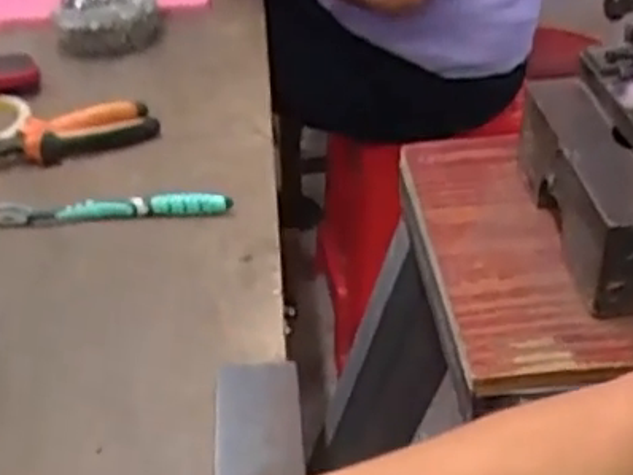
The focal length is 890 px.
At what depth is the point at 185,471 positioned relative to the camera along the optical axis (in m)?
0.478

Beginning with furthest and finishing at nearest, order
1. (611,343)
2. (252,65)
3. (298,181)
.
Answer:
(298,181), (252,65), (611,343)

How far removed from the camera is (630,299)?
1.999 feet

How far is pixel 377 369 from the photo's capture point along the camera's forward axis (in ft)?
2.894

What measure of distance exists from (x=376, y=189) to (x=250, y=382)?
2.920 ft

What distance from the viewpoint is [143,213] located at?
2.225ft

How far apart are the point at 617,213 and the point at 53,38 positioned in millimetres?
609

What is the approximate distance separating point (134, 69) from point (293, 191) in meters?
0.962

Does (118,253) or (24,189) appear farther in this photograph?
(24,189)

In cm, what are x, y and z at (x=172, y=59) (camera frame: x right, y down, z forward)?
(-14.5, -17.9, 89.1)

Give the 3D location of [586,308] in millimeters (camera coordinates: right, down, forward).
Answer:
(187, 50, 622)

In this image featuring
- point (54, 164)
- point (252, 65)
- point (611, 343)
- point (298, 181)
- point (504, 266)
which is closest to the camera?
point (611, 343)

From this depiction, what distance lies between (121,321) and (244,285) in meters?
0.088

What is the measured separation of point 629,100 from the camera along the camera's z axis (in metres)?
0.684

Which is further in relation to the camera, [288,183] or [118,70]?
[288,183]

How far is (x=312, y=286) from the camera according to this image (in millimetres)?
1731

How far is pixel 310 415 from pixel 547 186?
0.837 meters

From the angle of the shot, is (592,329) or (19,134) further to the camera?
(19,134)

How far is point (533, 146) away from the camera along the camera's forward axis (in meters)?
0.690

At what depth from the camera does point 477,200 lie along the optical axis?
74.8cm

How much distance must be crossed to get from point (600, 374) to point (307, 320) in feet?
2.932

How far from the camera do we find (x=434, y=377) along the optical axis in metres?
0.895

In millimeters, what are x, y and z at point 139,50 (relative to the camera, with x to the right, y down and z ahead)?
(-185, -195, 922)
